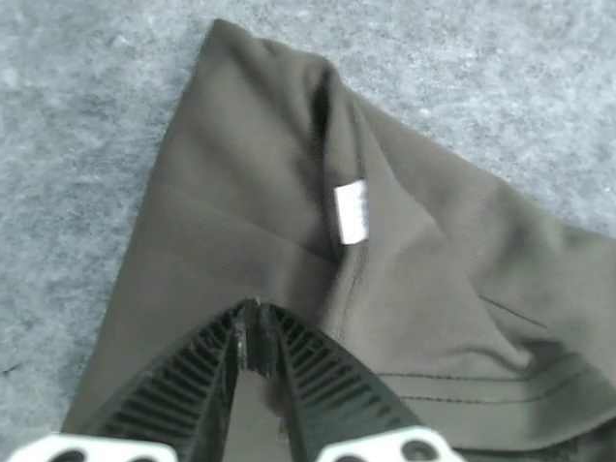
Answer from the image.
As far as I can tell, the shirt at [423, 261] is 145 mm from the camera.
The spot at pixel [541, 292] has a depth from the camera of 146 mm.
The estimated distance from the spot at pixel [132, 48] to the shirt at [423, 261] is 130 mm.
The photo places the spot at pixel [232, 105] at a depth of 146 mm.
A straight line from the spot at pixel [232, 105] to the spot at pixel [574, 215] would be 128 mm long.
